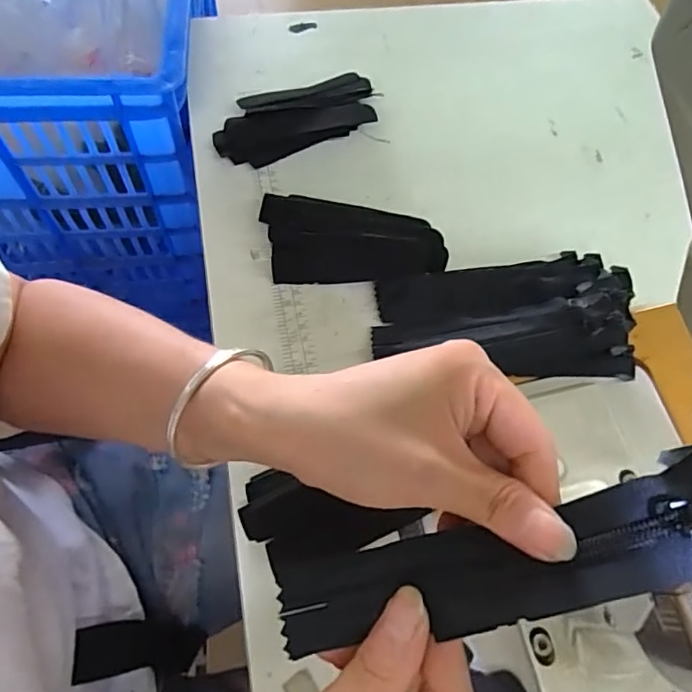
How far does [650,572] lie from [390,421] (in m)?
0.10

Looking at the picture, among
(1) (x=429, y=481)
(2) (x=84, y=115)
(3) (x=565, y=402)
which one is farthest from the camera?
(2) (x=84, y=115)

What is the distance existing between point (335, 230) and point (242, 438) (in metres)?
0.23

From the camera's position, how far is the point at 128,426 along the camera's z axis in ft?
1.01

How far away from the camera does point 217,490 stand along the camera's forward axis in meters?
0.51

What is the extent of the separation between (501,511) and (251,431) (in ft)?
0.33

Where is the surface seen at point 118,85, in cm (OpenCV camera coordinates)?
(-18.4, -21.3, 43.3)

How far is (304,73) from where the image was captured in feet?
1.64

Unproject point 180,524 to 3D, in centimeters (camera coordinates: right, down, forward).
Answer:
(-14.2, 15.2, 50.5)

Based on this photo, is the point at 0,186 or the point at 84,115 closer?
the point at 84,115

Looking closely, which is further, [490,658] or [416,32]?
[416,32]

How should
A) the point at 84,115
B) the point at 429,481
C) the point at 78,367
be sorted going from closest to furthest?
the point at 429,481
the point at 78,367
the point at 84,115

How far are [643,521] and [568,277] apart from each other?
0.26 meters

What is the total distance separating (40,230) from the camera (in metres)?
0.61

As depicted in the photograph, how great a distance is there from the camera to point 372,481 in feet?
0.70

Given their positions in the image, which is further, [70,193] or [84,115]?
[70,193]

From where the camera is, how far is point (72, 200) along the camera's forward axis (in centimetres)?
56.1

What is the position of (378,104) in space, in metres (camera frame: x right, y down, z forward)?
(0.031, -0.227, 0.494)

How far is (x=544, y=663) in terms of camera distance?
1.059ft

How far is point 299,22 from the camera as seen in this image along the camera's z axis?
533 millimetres

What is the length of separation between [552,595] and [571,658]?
0.519 feet

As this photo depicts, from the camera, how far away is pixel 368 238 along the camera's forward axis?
41.9 centimetres

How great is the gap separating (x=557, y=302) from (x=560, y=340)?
0.04 m
